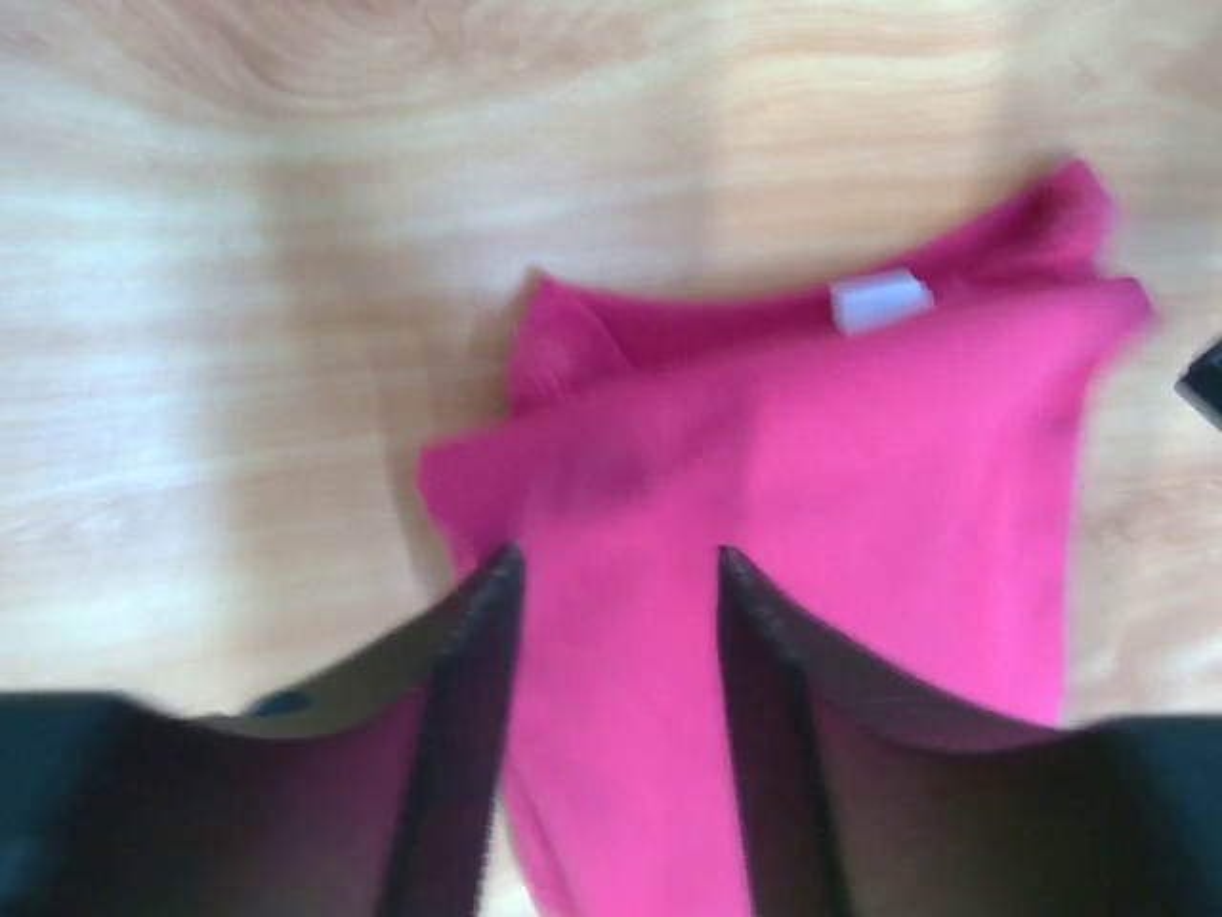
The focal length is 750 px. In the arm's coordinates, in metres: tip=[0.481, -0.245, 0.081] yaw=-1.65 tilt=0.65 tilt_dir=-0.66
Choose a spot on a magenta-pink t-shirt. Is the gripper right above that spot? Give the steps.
Magenta-pink t-shirt: at (884, 459)
Going straight down, the gripper lands at: (574, 517)
Gap right in the image ≈ 0.086 m
Gap up in the image ≈ 0.006 m
Image right, in the arm's axes = (cos(yaw), sin(yaw)) = (cos(-1.65), sin(-1.65)) = (-0.079, -0.997)
Image up, in the arm's axes = (-sin(yaw), cos(yaw)) = (0.997, -0.079)
Move = gap right × image right + gap up × image up = 0.086 × (-0.079, -0.997) + 0.006 × (0.997, -0.079) = (-0.001, -0.086) m
Goal = tip + move = (0.481, -0.245) + (-0.001, -0.086) = (0.480, -0.331) m
Length of the move = √((-0.001)² + (-0.086)²) = 0.086 m
Lined up (within 0.02 m)? 0.086 ≥ 0.02, so no
